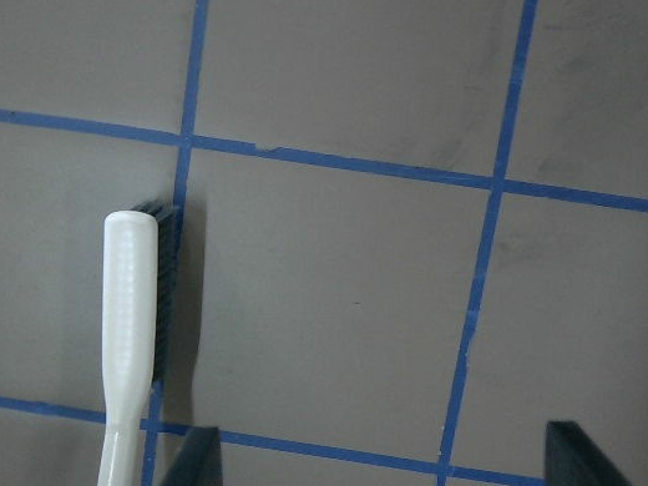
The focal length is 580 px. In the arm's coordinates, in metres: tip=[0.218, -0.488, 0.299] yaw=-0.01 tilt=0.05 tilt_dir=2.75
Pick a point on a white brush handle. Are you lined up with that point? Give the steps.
White brush handle: at (131, 231)
Where the gripper would land: (371, 276)
Gap right in the picture ≈ -0.166 m
Gap up in the picture ≈ 0.042 m
Picture right, in the arm's axes = (cos(yaw), sin(yaw)) = (cos(-0.01), sin(-0.01)) = (1.000, -0.010)
Picture up, in the arm's axes = (-sin(yaw), cos(yaw)) = (0.010, 1.000)
Move = gap right × picture right + gap up × picture up = -0.166 × (1.000, -0.010) + 0.042 × (0.010, 1.000) = (-0.166, 0.044) m
Target = tip + move = (0.218, -0.488) + (-0.166, 0.044) = (0.052, -0.444) m
Distance to move = √((-0.166)² + 0.044²) = 0.172 m
Lined up (within 0.02 m)? 0.172 ≥ 0.02, so no
